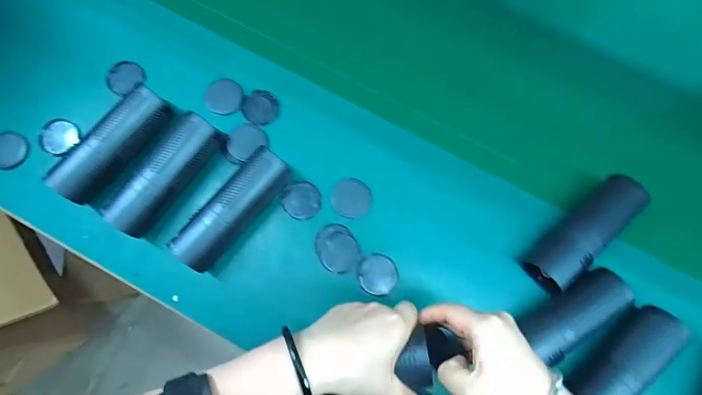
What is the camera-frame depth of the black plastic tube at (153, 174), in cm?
50.0
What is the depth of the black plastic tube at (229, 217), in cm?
49.2
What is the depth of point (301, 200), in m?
0.522
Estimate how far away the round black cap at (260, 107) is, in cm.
54.7
